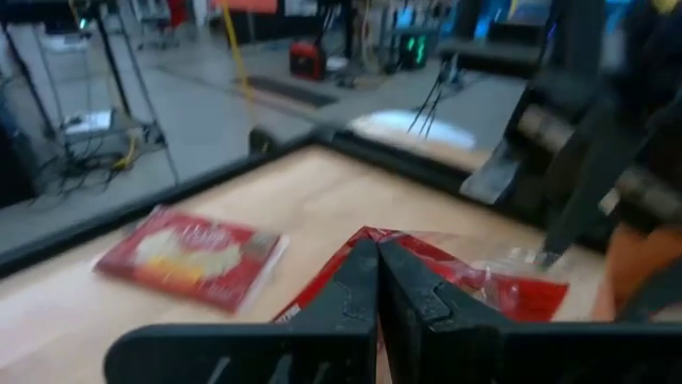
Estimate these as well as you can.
farther one between the spot at pixel x=35, y=208 and the spot at pixel x=213, y=59: the spot at pixel x=213, y=59
Euclidean distance the spot at pixel x=109, y=170 to the spot at pixel x=213, y=59: 333 cm
proximity winner the spot at pixel x=254, y=105 vs the spot at pixel x=109, y=170: the spot at pixel x=109, y=170
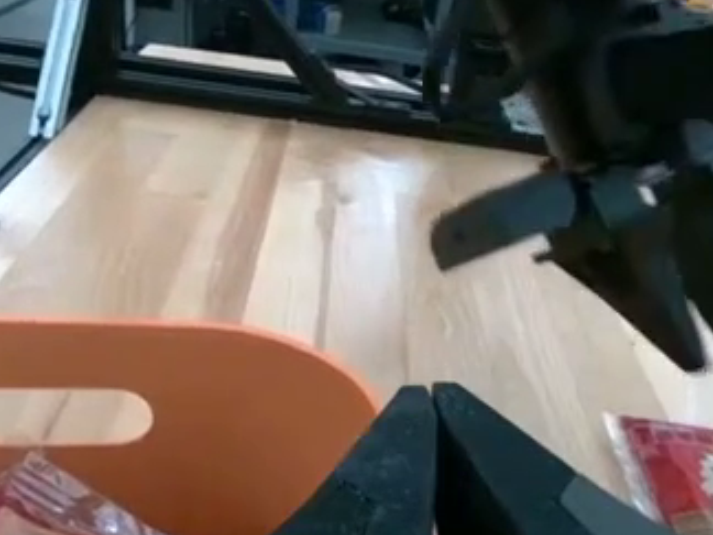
farther one between the spot at pixel x=73, y=130 and the spot at pixel x=634, y=75: the spot at pixel x=73, y=130
Euclidean distance the spot at pixel x=53, y=89 to the spot at pixel x=588, y=128: 46 cm
proximity winner the spot at pixel x=452, y=401 vs the spot at pixel x=53, y=89: the spot at pixel x=452, y=401
